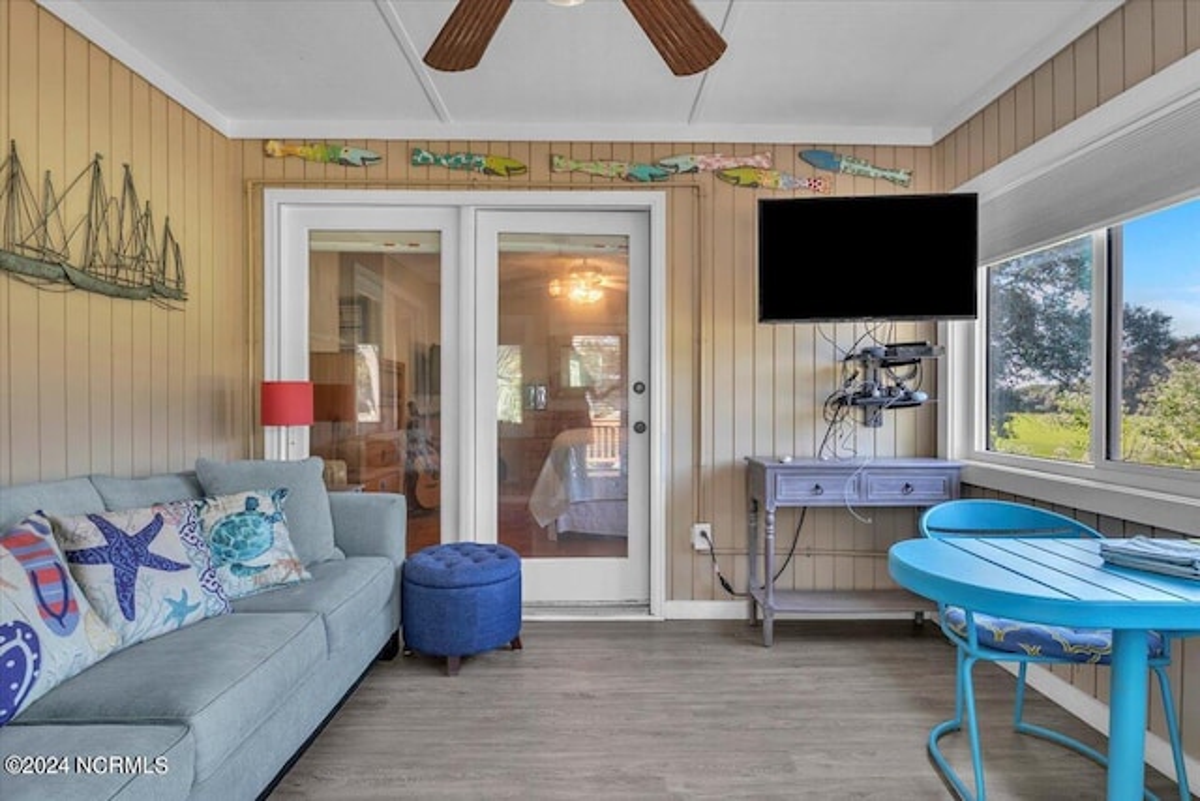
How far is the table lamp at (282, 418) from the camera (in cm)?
274.6
